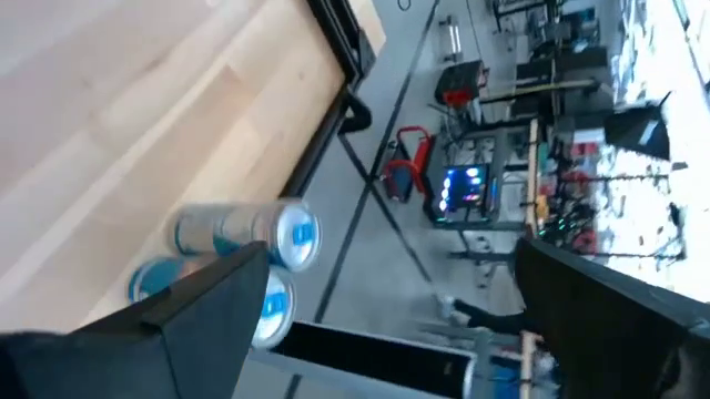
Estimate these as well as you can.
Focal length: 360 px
Straight-line distance, gripper fingertips to the silver-grey soda can at [213, 227]? Roughly is fine. Write numbers in words. Nine inches
